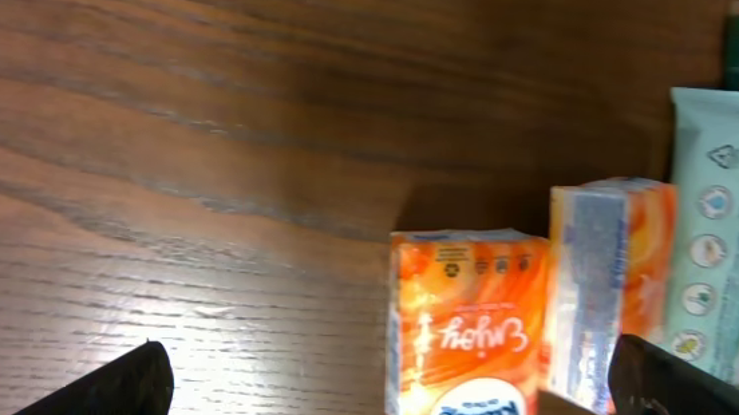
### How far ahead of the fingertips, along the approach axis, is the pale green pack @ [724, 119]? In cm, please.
9.6 centimetres

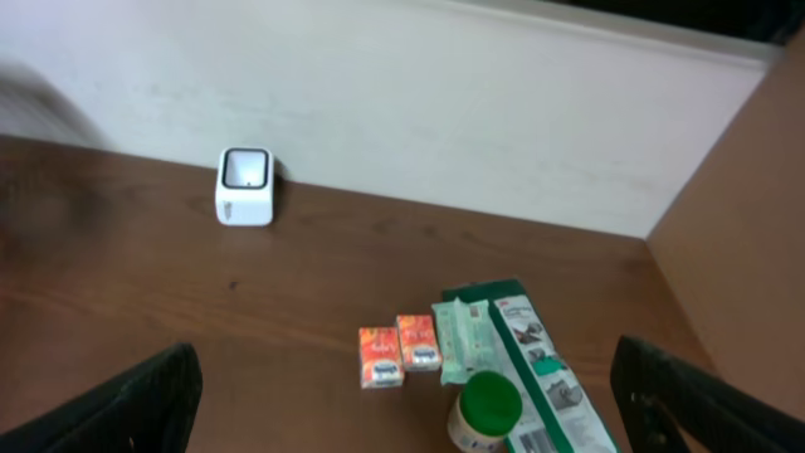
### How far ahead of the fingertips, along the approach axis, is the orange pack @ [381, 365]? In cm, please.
32.5 centimetres

